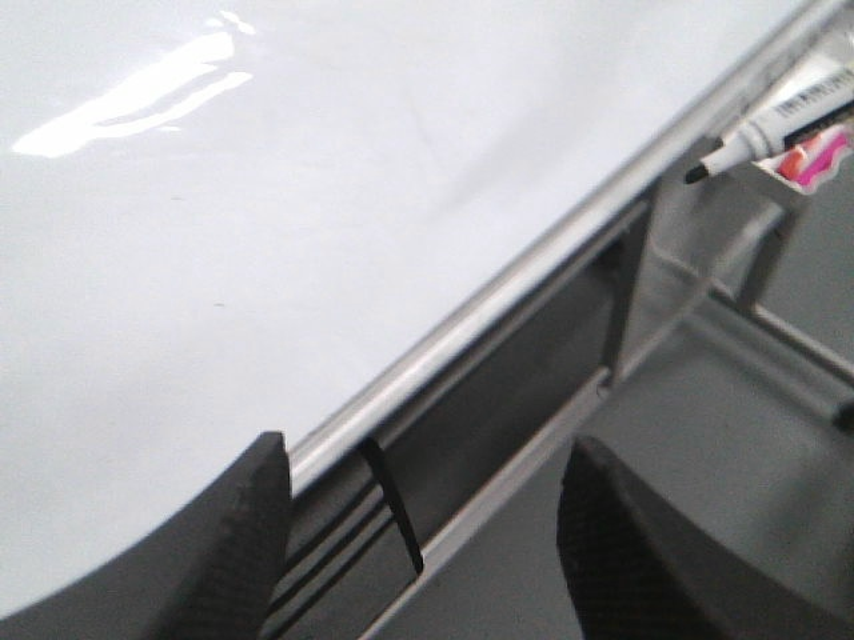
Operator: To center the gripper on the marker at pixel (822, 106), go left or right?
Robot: right
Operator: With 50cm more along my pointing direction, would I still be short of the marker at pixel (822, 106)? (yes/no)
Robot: No
